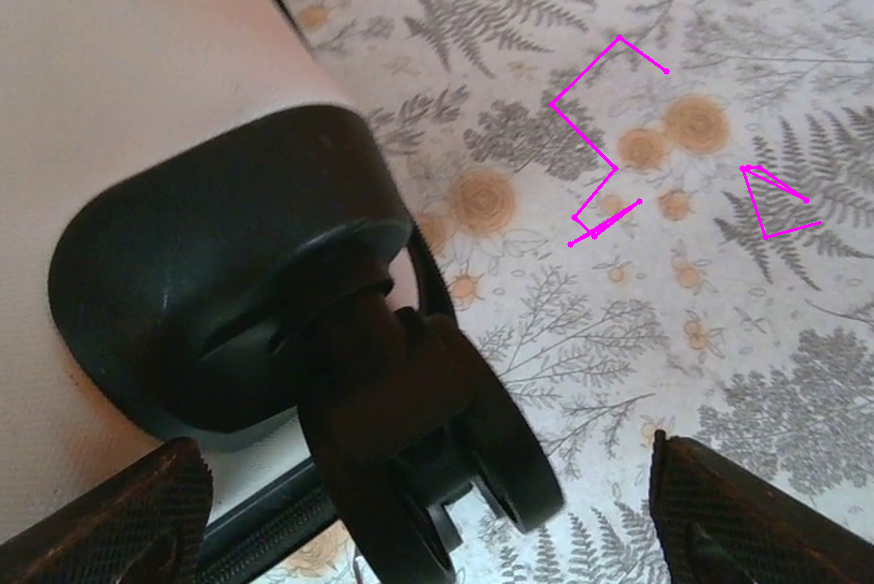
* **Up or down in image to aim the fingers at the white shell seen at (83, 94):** Up
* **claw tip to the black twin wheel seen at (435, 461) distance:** 2.7 cm
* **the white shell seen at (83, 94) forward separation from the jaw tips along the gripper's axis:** 4.5 cm
